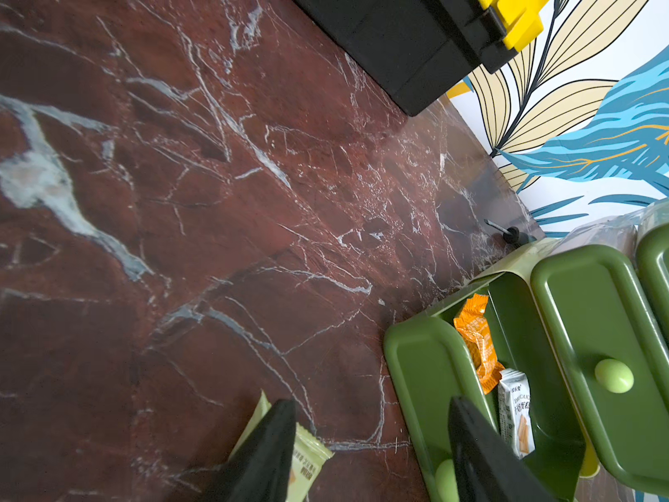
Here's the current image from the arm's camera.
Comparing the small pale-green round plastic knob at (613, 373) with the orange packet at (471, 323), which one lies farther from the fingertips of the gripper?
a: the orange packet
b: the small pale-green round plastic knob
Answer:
b: the small pale-green round plastic knob
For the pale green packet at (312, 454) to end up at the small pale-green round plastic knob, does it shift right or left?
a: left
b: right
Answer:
b: right
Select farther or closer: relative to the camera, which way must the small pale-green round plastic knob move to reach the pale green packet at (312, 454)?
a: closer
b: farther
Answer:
a: closer
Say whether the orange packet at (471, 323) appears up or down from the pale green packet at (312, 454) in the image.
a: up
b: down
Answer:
a: up
